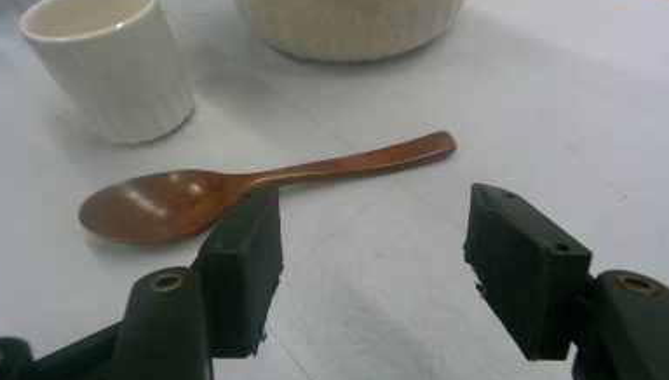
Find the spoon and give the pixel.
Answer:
(232, 187)

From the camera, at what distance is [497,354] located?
139mm

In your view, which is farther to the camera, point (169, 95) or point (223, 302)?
point (169, 95)

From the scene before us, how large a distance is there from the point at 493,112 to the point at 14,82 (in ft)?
1.079

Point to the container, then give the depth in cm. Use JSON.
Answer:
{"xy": [347, 16], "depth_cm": 21.6}

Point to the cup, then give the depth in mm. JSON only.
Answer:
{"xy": [112, 61], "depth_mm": 180}

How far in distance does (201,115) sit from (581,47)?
10.32 inches

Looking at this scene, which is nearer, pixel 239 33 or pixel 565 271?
pixel 565 271

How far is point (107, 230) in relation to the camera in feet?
0.581

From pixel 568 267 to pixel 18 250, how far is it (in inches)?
8.88

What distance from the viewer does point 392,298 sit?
0.509 ft

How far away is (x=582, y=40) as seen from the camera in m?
0.267

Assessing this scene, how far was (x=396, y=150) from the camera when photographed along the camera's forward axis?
7.96 inches

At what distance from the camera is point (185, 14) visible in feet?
1.079

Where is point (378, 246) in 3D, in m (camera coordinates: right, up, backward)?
(0.020, -0.026, -0.171)

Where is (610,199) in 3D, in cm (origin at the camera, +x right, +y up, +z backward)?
(13.3, -0.5, -17.9)

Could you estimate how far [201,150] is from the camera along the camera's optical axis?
218 millimetres

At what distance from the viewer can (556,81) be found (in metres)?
0.239

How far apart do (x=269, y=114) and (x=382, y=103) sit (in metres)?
0.070
